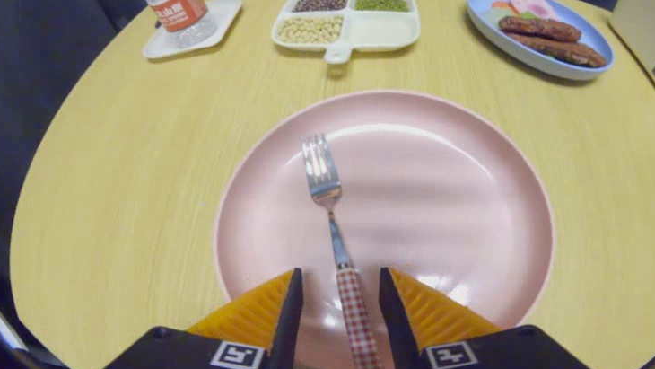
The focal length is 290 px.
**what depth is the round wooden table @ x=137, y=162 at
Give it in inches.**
Around 9.1in.

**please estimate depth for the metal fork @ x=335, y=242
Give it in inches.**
Around 6.7in.

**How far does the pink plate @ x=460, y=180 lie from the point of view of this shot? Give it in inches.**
Around 7.1in.

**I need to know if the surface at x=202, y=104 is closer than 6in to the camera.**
No.

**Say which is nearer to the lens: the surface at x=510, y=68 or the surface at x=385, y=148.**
The surface at x=385, y=148.

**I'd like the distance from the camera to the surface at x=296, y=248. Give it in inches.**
Around 6.9in.

